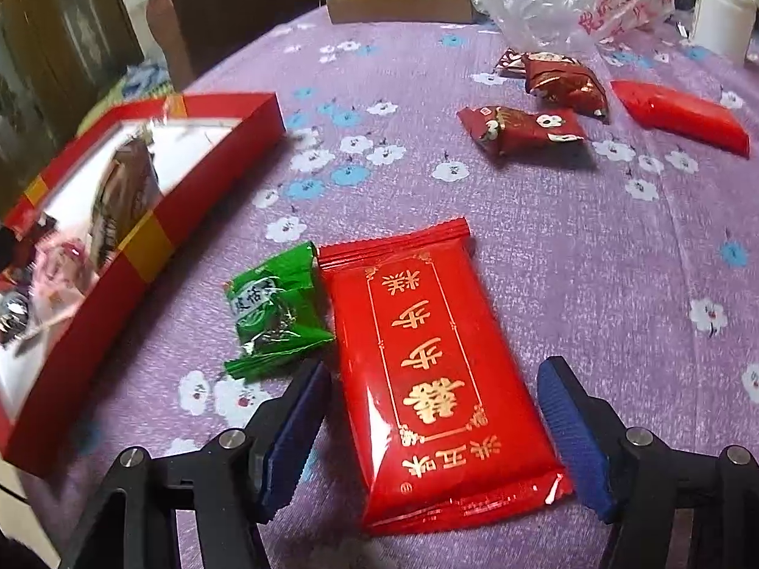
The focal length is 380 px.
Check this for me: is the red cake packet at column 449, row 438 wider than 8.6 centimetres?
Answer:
nope
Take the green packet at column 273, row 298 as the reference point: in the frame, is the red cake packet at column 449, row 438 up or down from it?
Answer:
down
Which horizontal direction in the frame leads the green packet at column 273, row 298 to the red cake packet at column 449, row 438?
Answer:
right
